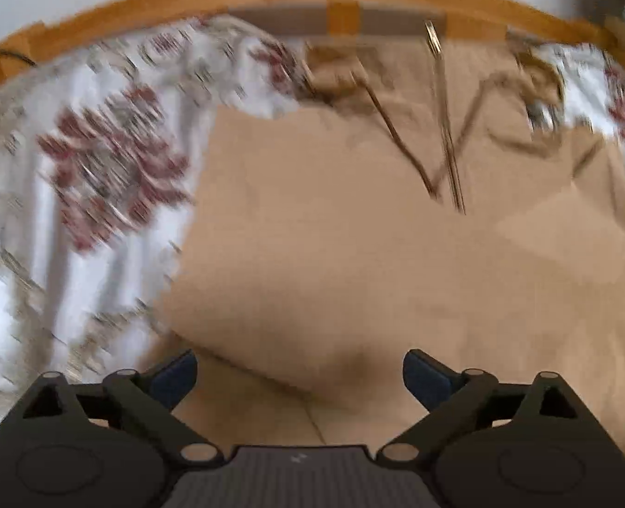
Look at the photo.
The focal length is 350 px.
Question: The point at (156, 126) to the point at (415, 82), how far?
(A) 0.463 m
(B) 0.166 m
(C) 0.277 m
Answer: (C)

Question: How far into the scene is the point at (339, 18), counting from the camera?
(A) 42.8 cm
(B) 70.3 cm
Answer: (A)

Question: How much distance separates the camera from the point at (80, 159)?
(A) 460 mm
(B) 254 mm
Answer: (B)

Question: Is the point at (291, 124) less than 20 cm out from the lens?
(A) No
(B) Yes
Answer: (A)

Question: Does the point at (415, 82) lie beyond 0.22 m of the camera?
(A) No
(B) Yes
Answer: (B)

